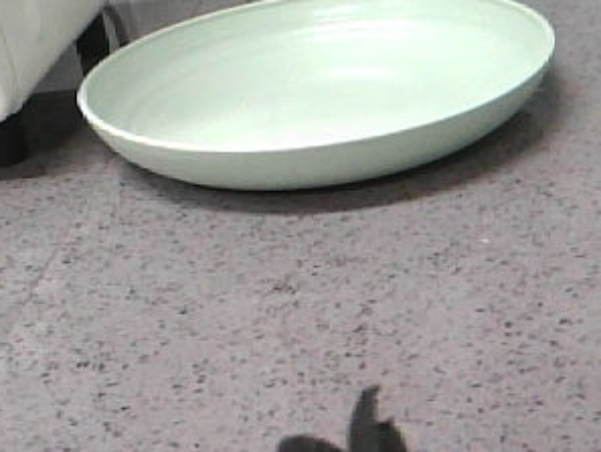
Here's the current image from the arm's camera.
farther item, point <237, 428> vs point <260, 254>: point <260, 254>
point <407, 278>–point <264, 110> distance (mm): 157
greater camera distance (point <407, 278>, point <300, 394>): point <407, 278>
distance between point <367, 191> and point <300, 394> (mm): 119
point <264, 110> depth estimate (mm): 438
true distance point <260, 254> to point <227, 199> (mm): 46
point <367, 191> distance from viewpoint (mm): 361
distance from camera to point <227, 199> (mm): 371
